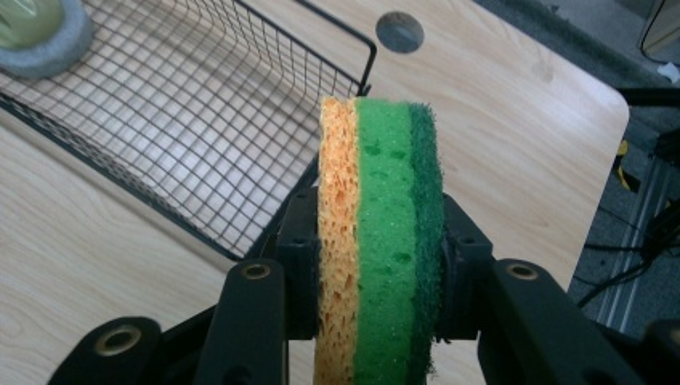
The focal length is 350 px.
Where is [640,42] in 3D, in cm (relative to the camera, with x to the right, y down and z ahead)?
(103.3, -51.3, 118.9)

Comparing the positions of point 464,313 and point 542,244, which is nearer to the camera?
point 464,313

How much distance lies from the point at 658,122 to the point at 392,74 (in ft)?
4.285

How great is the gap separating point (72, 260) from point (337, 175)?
0.873ft

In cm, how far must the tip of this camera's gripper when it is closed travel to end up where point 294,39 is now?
17.3

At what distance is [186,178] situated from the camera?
278 millimetres

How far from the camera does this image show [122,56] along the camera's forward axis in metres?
0.295

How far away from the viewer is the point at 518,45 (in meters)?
0.361

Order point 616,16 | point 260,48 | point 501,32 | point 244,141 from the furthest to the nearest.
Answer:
point 616,16
point 501,32
point 260,48
point 244,141

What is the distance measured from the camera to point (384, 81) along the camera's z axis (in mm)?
327

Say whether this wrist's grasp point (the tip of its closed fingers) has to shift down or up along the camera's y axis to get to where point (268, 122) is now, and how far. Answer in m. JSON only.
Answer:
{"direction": "up", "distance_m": 0.066}

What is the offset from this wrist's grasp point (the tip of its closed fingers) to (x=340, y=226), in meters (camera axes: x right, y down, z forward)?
(-0.009, 0.001, -0.036)

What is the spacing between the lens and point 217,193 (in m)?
0.278

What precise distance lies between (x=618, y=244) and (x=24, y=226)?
131.5 cm

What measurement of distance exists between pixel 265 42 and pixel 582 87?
0.325 m

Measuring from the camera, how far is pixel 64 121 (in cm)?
27.5

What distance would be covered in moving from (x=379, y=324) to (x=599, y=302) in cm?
120.0

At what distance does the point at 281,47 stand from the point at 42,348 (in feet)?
0.966

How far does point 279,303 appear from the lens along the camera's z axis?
2.42 inches

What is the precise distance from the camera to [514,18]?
114.5cm

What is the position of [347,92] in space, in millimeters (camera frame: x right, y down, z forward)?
(7, -90, 314)

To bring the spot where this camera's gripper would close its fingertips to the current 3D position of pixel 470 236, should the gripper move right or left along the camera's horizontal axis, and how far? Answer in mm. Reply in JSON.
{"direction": "right", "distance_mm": 20}

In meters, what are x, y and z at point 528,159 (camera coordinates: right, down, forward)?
(0.179, -0.031, 0.328)

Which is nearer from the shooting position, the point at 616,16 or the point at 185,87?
the point at 185,87

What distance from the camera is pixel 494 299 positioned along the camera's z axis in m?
0.068

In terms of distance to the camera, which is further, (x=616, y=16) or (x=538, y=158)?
(x=616, y=16)

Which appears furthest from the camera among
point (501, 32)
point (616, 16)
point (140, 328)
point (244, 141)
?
point (616, 16)
